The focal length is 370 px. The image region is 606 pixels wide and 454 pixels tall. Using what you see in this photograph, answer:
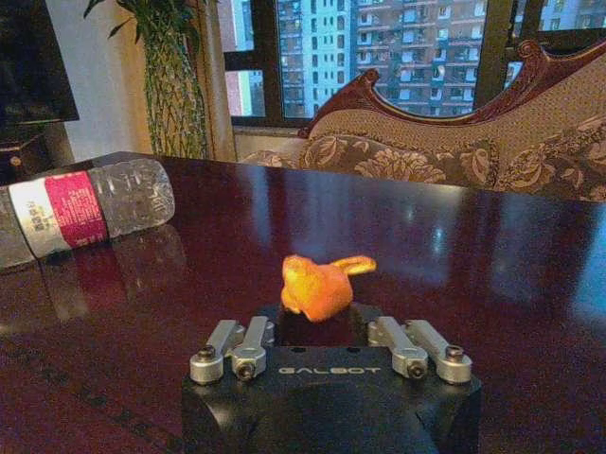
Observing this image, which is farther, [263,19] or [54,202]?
[263,19]

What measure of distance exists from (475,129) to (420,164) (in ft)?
0.802

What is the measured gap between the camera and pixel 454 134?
129.2 cm

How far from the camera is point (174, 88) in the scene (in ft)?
5.399

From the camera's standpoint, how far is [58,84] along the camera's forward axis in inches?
66.08

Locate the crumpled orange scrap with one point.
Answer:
(318, 283)

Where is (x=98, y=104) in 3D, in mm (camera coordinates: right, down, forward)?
(-1122, -689, 2046)

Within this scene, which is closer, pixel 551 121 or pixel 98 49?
pixel 551 121

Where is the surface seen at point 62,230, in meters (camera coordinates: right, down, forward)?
(-0.184, 0.002, 0.283)

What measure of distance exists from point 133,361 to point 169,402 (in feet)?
0.122

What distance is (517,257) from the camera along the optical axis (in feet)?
0.878

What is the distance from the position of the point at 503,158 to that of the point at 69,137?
204.2 cm

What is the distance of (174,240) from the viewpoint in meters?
0.318

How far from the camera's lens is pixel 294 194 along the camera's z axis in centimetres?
41.2

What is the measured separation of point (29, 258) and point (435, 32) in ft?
6.734

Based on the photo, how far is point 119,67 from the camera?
82.78 inches

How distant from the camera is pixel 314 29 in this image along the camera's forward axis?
207.6 cm

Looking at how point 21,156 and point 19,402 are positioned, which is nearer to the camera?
point 19,402
